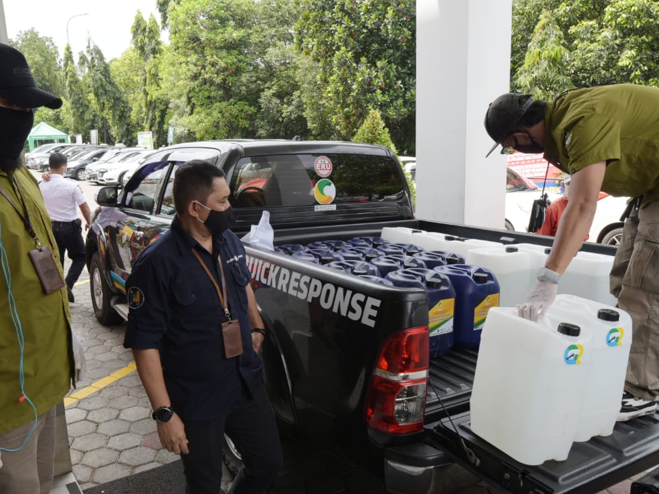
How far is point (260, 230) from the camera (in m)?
3.434
